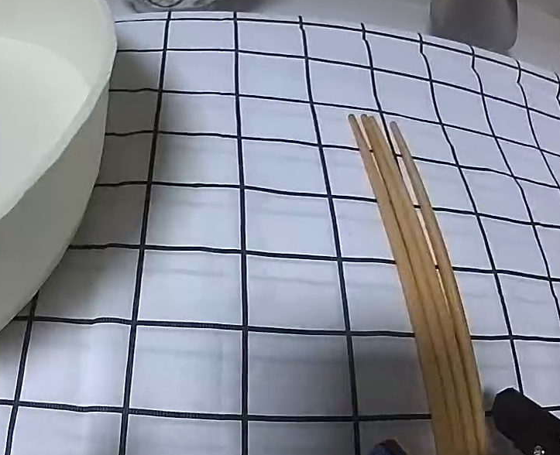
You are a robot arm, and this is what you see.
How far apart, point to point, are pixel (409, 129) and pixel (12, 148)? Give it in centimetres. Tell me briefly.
23.5 cm or so.
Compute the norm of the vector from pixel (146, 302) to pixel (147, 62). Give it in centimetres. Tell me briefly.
They're about 17.2 cm apart.
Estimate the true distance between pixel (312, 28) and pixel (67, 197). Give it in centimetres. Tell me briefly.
Approximately 23.8 cm.
